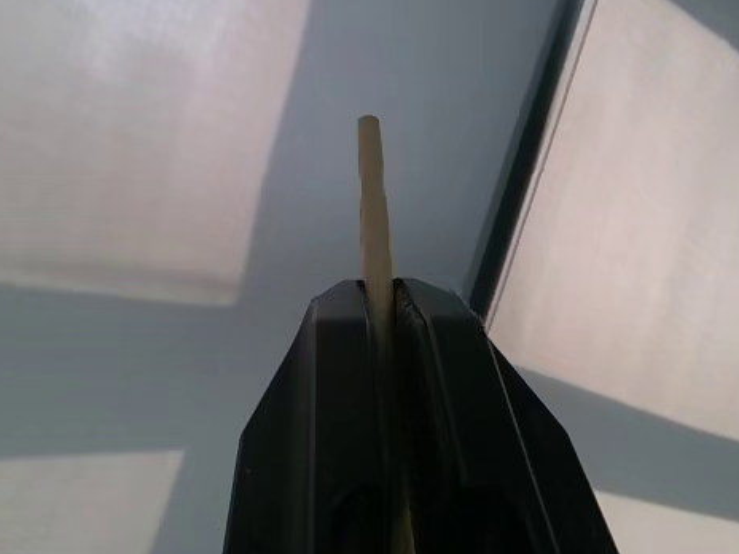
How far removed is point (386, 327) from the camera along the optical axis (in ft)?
0.278

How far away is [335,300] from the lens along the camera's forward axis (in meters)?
0.085

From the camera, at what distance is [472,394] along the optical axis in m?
0.068

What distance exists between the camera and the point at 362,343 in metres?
0.073

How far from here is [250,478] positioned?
0.063 metres

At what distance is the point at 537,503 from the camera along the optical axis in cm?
6.2

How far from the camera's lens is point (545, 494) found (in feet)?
0.208
